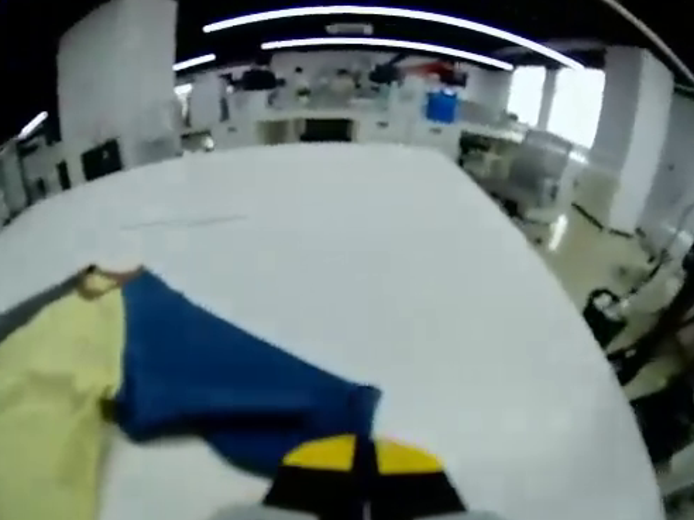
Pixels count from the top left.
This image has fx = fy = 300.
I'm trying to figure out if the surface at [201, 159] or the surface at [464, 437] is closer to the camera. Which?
surface at [464, 437]
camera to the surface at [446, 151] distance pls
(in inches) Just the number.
85.3
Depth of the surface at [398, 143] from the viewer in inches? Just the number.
85.7
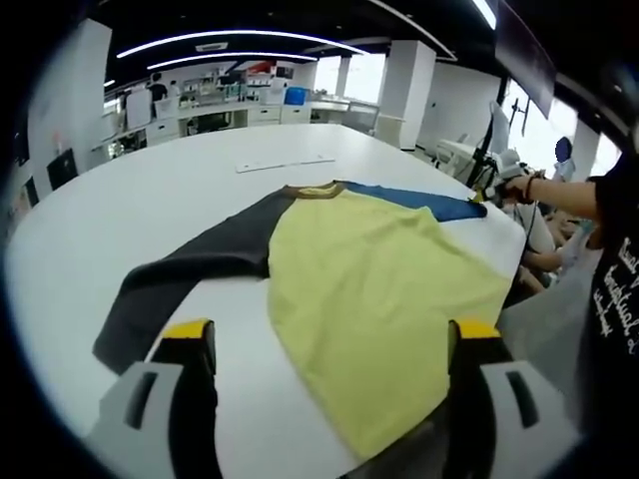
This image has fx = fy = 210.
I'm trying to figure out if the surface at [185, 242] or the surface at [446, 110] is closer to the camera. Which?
surface at [185, 242]
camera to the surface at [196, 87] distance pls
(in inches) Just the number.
148.6
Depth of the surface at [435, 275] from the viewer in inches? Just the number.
11.4
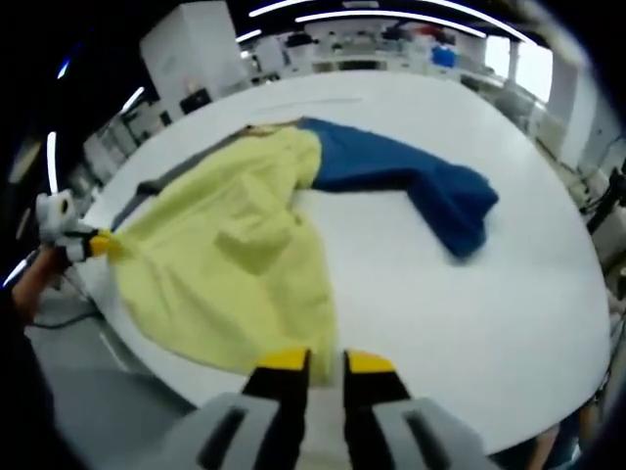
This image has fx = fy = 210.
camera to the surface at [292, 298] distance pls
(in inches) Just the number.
5.6
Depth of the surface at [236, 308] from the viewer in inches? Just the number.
5.9
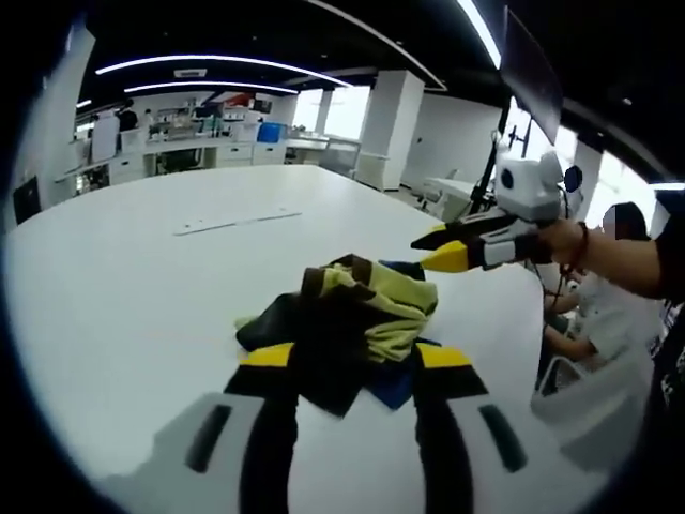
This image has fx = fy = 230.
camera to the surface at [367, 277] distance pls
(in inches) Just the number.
8.7
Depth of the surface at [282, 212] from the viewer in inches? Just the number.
20.0
